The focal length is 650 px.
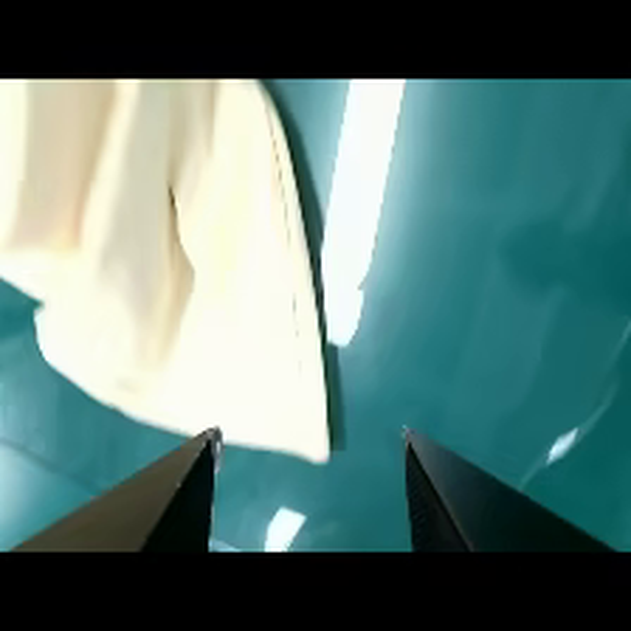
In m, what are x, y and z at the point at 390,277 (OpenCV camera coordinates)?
(0.055, -0.035, 0.308)

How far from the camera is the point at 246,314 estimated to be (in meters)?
0.341

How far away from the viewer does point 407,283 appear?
0.305 metres

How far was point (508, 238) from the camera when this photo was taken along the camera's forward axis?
0.279 metres

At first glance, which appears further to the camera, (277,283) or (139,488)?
(277,283)

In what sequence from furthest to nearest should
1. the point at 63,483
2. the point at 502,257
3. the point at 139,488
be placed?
the point at 63,483
the point at 502,257
the point at 139,488

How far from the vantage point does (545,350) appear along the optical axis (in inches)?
11.30

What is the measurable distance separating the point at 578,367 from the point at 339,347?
111 mm

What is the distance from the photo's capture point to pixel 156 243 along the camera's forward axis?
339 millimetres

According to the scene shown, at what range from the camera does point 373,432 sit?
0.338 metres

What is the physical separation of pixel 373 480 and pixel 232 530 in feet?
0.357

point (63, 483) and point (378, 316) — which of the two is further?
point (63, 483)

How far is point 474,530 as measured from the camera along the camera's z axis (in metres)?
0.114

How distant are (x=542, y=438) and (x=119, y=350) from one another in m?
0.229

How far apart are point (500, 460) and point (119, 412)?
235mm

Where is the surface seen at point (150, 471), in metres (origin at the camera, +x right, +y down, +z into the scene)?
(-0.026, 0.026, 0.138)

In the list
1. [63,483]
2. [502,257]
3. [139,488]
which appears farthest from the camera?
[63,483]

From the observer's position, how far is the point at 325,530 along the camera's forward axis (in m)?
0.375

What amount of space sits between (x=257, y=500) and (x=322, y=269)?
15.1 centimetres

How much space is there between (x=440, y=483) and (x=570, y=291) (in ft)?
0.579

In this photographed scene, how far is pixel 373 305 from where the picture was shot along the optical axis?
12.44 inches

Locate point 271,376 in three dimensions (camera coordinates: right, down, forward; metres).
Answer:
(-0.001, 0.014, 0.347)

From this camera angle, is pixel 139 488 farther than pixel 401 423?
No
